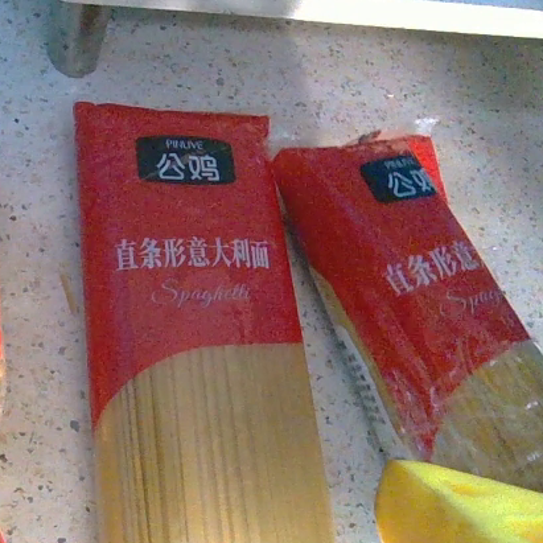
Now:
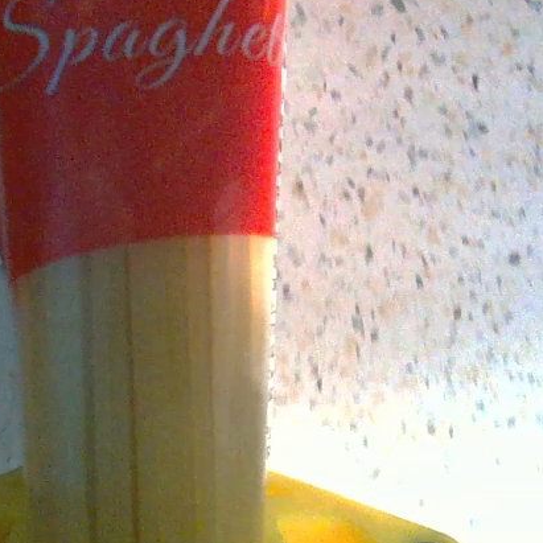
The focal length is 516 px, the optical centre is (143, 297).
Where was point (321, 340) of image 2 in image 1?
[350, 450]
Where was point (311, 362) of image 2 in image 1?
[346, 463]
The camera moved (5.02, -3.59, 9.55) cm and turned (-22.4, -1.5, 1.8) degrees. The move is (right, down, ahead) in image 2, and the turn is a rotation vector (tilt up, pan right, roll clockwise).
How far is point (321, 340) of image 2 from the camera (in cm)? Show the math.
Match in image 1: (350, 450)
Lens distortion: small
Without the rotation = (350, 450) rotated by (22.4, 1.5, -1.8) degrees = (360, 238)
Disparity in y = 238 − 340 = -102 px
Pixels from centre = 238 − 297 = -59 px
Depth = (focal length × move down − pixels from centre × move ahead) ÷ disparity = (516 × (-3.59) − (-59) × 9.55) ÷ (-102) = (-1852.44 − (-563.45)) ÷ (-102) = -1288.99 ÷ (-102) = 12.6 cm
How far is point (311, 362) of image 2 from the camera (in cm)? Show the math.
Match in image 1: (346, 463)
Lens distortion: small
Without the rotation = (346, 463) rotated by (22.4, 1.5, -1.8) degrees = (355, 250)
Disparity in y = 250 − 362 = -112 px
Pixels from centre = 250 − 297 = -47 px
Depth = (focal length × move down − pixels from centre × move ahead) ÷ disparity = (516 × (-3.59) − (-47) × 9.55) ÷ (-112) = (-1852.44 − (-448.85)) ÷ (-112) = -1403.59 ÷ (-112) = 12.5 cm
